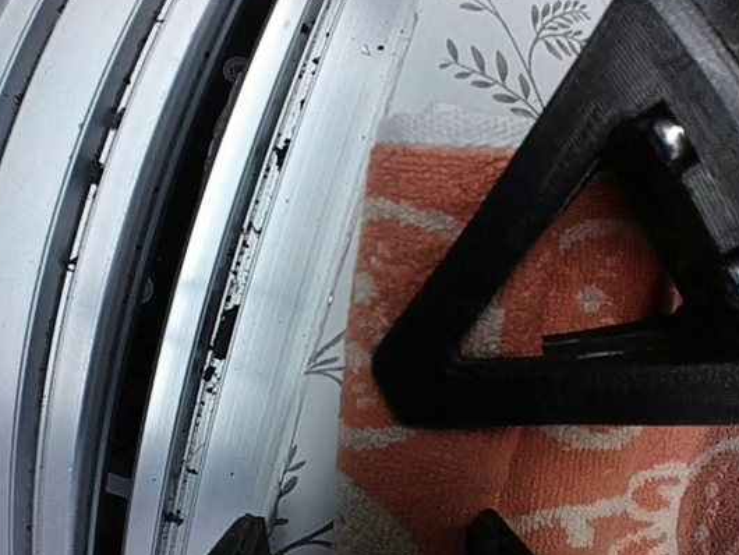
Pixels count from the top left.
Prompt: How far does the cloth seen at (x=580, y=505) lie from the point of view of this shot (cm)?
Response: Roughly 10 cm.

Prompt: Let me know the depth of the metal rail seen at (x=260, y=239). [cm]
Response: That's 12 cm.

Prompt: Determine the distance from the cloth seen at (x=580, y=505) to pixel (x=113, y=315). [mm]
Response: I get 121 mm.

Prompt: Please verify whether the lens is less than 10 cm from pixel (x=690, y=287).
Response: Yes.

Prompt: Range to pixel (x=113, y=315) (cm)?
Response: Estimated at 10 cm.

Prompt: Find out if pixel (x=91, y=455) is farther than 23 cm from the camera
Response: No.

